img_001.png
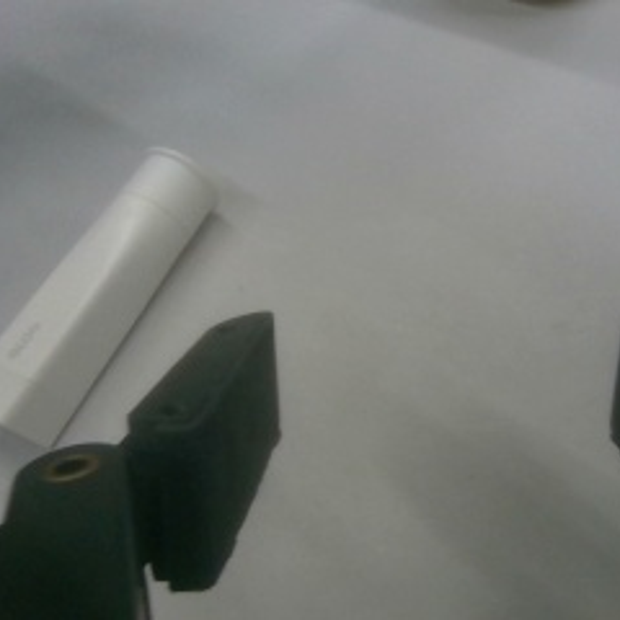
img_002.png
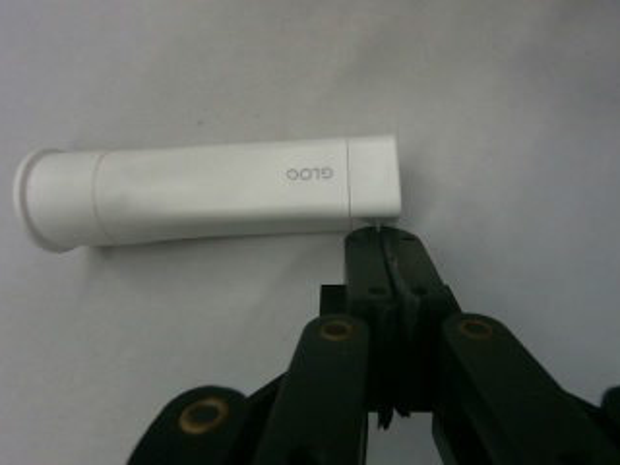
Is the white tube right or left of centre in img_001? left
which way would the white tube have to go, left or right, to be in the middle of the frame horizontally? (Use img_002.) right
